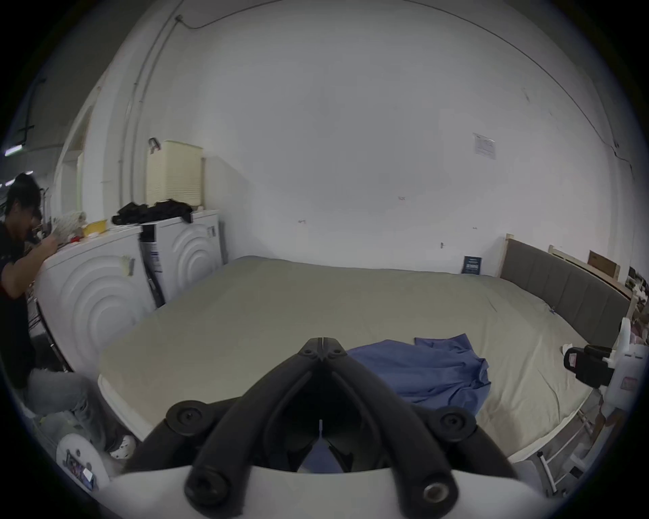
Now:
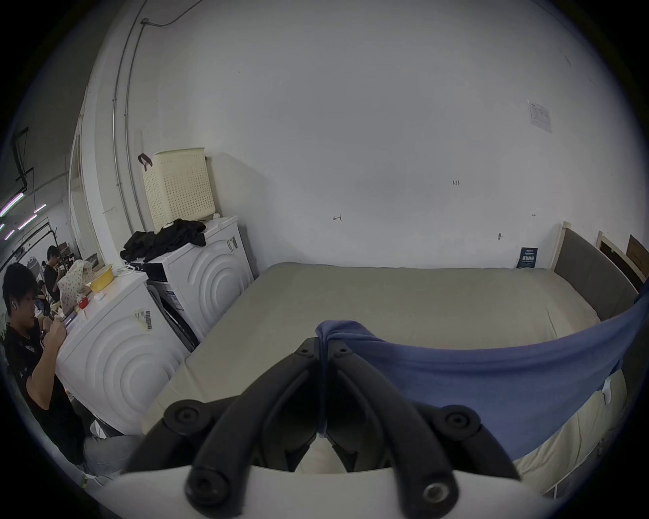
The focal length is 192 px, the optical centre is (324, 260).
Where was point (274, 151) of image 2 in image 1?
[260, 161]
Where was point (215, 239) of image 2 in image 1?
[199, 222]
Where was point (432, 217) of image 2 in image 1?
[380, 224]
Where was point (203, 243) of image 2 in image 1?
[190, 221]
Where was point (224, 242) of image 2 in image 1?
[205, 228]
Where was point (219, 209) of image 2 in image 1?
[203, 203]
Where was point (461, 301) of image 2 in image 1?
[402, 286]
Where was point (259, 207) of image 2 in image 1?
[238, 206]
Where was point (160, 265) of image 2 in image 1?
[152, 226]
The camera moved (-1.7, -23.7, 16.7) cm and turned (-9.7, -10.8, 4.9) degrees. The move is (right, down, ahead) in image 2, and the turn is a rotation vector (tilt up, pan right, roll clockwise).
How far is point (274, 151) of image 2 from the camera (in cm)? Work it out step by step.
Match in image 1: (260, 161)
Lens distortion: too large to triangulate
Depth by eye ≈ 93.7 cm
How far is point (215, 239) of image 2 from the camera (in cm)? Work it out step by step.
Match in image 1: (199, 222)
Lens distortion: too large to triangulate
Depth by eye ≈ 90.0 cm
